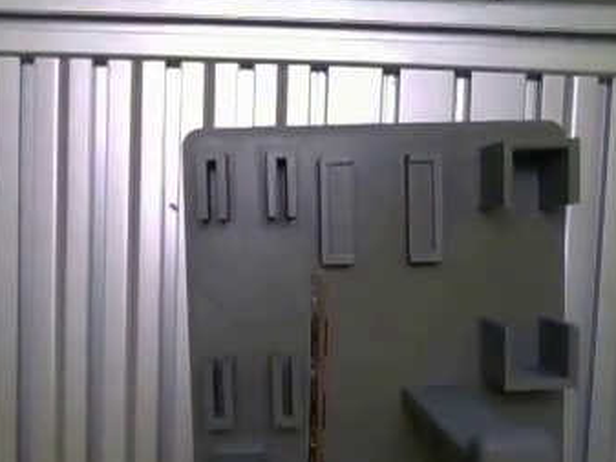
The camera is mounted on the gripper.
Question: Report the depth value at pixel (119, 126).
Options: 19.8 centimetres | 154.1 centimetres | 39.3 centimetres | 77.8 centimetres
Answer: 39.3 centimetres

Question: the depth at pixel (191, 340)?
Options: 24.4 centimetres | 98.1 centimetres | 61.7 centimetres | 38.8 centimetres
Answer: 38.8 centimetres

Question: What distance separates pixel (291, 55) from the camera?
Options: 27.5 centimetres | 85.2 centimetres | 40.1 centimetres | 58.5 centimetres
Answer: 40.1 centimetres

